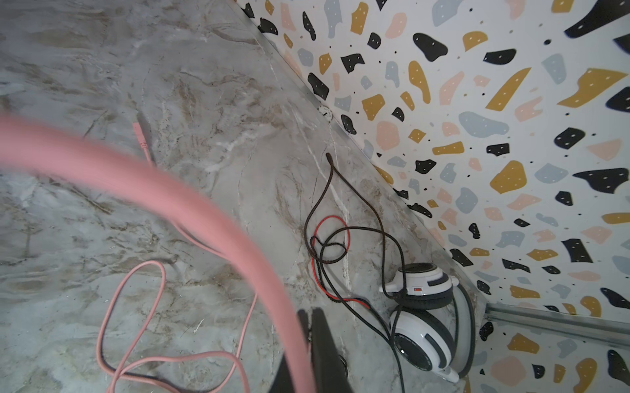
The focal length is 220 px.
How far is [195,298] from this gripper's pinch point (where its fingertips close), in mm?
274

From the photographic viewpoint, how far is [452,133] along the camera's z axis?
14.52 inches

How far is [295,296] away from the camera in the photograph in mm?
358

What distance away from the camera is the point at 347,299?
0.381m

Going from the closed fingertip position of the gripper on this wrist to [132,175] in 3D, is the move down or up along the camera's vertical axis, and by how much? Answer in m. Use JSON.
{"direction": "up", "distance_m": 0.055}

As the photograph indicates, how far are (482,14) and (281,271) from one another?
41.6cm

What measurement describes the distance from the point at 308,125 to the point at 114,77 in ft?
1.022

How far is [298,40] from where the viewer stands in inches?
17.14

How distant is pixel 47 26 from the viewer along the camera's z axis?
30.7 centimetres

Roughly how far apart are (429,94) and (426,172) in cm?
15.0

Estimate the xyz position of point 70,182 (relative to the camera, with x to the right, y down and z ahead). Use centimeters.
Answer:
(-30.1, -1.4, 27.9)

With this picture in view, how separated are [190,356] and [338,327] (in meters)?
0.220

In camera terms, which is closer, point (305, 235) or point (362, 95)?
point (305, 235)

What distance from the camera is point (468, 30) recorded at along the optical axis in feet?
0.917

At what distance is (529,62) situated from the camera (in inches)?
10.41

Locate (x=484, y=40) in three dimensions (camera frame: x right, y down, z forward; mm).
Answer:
(218, -180, 276)

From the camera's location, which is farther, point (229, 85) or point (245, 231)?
point (229, 85)

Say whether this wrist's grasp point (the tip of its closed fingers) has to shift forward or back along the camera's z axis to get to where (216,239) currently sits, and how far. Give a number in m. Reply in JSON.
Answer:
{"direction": "back", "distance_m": 0.030}

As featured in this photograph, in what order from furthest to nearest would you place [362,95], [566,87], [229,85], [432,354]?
1. [362,95]
2. [229,85]
3. [432,354]
4. [566,87]

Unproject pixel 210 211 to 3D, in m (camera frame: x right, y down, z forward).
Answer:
(-0.030, 0.005, 0.068)

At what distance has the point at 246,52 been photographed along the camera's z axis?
1.398 ft

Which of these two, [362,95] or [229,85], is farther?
[362,95]

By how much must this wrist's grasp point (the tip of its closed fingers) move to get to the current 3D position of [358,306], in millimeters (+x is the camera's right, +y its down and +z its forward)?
(89, 138, 304)

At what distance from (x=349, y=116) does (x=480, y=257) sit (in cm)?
41.7

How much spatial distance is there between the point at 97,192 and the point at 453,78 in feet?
1.667

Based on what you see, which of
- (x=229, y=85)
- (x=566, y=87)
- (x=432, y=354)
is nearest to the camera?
(x=566, y=87)

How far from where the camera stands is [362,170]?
474 millimetres
